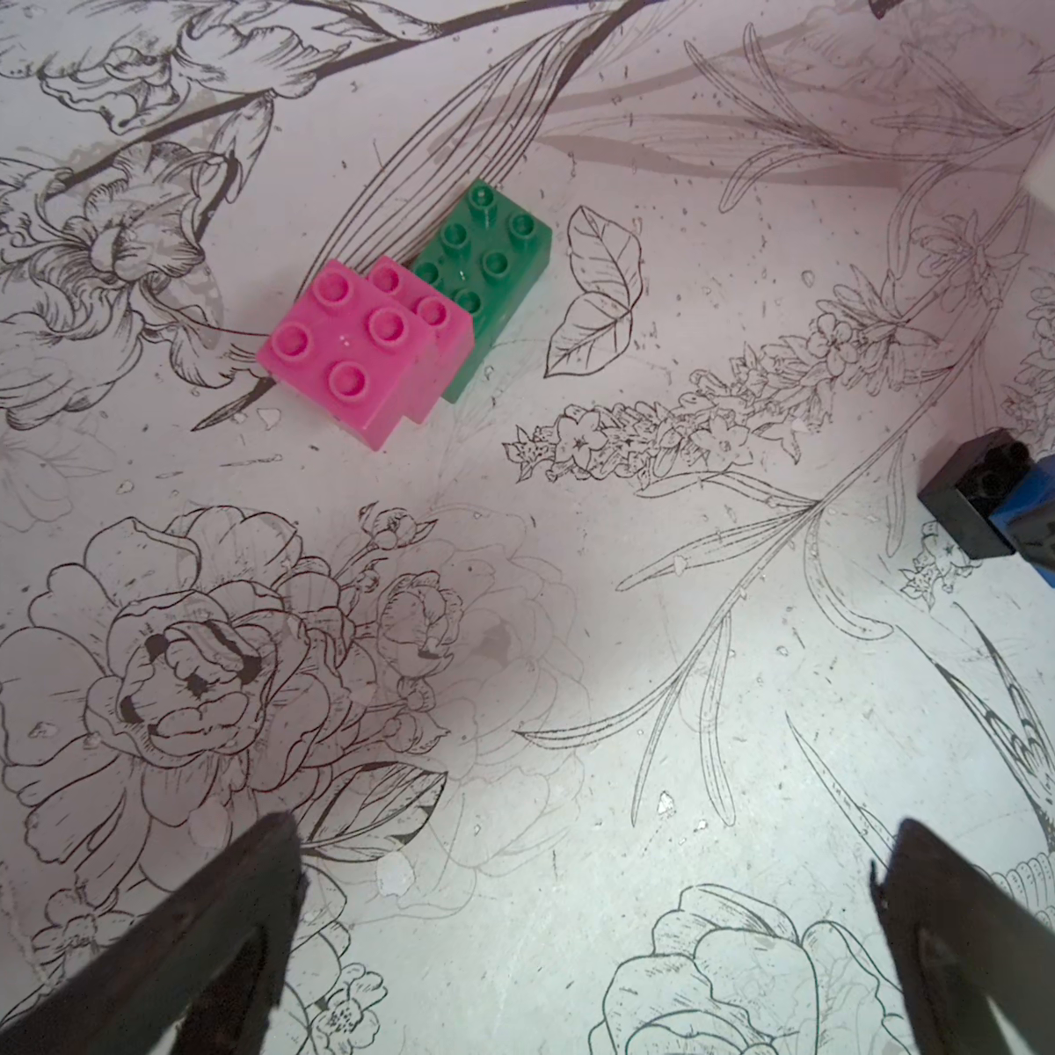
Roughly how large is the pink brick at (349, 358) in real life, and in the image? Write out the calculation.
True size: about 3.0 cm
Endpoints: (317, 402), (393, 299)
Apparent size = sqrt((393 - 317)^2 + (402 - 299)^2) = 128 px
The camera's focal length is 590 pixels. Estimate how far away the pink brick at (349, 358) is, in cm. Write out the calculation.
Distance from the camera = focal length * true size / apparent size = 590 * 3.0 / 128 = 13.8 cm
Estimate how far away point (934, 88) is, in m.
0.26
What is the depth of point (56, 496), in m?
0.19
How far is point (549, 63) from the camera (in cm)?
23.5
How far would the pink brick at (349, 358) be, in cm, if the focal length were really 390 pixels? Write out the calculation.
Distance from the camera = focal length * true size / apparent size = 390 * 3.0 / 128 = 9.1 cm
